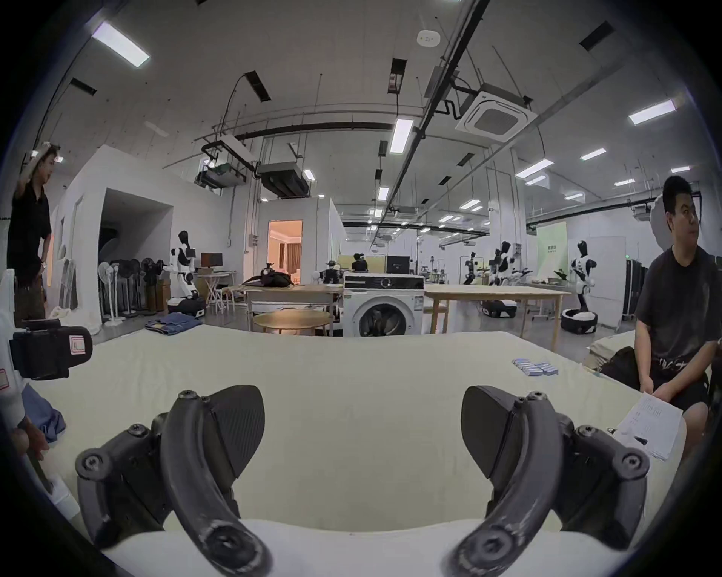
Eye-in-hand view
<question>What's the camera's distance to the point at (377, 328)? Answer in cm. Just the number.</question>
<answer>160.9</answer>
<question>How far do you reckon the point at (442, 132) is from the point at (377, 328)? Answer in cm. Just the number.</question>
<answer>653.7</answer>
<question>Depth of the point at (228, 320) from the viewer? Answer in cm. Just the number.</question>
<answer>331.4</answer>
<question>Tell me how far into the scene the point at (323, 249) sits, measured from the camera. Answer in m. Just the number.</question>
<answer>6.406</answer>
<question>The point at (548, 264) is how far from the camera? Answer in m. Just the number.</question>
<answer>3.668</answer>
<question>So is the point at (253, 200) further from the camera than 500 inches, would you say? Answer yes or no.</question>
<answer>no</answer>
